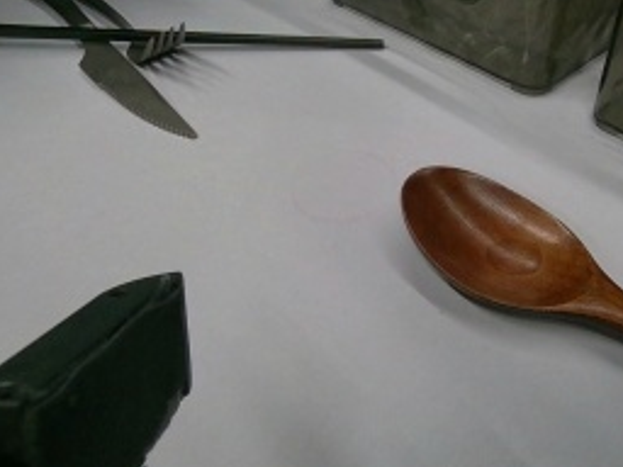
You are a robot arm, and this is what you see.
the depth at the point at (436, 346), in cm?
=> approx. 14.7 centimeters
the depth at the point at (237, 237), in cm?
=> approx. 19.2 centimeters
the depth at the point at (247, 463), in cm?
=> approx. 13.6 centimeters
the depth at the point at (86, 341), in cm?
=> approx. 6.6 centimeters
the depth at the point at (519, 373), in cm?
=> approx. 13.6 centimeters
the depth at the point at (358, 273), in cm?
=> approx. 17.0 centimeters
